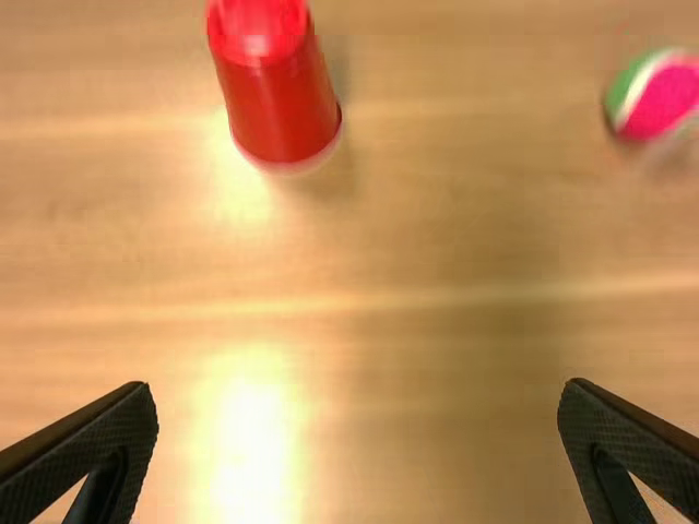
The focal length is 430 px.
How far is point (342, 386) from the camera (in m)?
0.313
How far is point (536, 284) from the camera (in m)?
0.330
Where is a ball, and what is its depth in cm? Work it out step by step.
Location: (651, 98)
Edge pixels: (651, 52), (651, 139)
Apparent span = 139 − 52 = 87 px
True span ≈ 6.2 cm
Distance = focal length × true span / apparent span = 430 × 6.2 / 87 = 30.6 cm
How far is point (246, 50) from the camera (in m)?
0.248
